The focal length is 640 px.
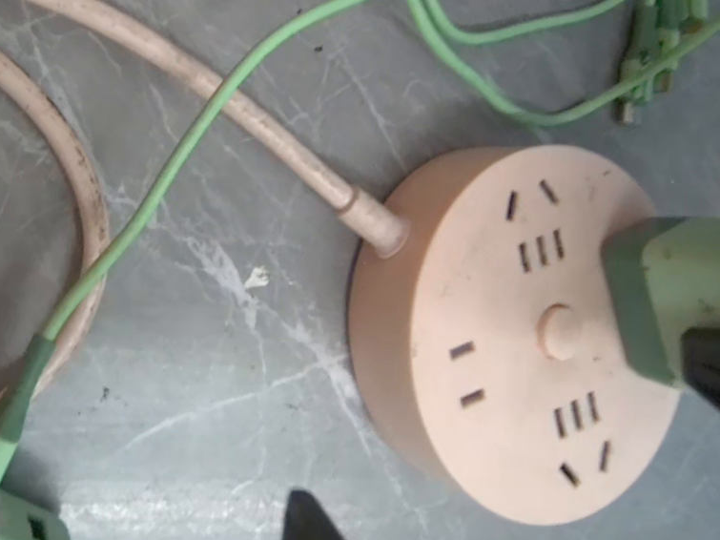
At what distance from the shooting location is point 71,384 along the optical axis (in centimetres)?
16.4

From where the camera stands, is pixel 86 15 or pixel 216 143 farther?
pixel 216 143

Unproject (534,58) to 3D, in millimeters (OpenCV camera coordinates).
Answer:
(56, -69, 242)

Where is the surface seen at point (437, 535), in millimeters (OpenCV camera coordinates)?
(19, 77, 237)

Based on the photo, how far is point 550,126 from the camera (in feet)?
0.815

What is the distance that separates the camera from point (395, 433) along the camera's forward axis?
0.210 m

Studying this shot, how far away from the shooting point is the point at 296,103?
0.633 ft

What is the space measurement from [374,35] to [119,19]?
0.084 m

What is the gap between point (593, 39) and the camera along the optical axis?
0.255 meters

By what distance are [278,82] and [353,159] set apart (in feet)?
0.108

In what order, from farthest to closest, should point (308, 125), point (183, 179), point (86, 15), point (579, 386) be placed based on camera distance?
point (579, 386), point (308, 125), point (183, 179), point (86, 15)

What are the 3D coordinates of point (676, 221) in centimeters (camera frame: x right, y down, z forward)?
(8.1, -1.5, 21.3)

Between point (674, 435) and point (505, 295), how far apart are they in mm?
121

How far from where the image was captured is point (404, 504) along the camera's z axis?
0.750ft

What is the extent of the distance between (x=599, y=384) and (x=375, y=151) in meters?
0.088

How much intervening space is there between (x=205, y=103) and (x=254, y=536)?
0.389ft

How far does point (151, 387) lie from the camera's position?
0.177 metres

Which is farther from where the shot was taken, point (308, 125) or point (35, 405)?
point (308, 125)

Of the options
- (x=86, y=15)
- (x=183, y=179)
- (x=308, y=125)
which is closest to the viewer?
(x=86, y=15)

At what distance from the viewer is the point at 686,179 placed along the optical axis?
28.6 cm

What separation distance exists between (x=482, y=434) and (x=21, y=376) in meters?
0.124

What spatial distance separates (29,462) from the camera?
0.160m
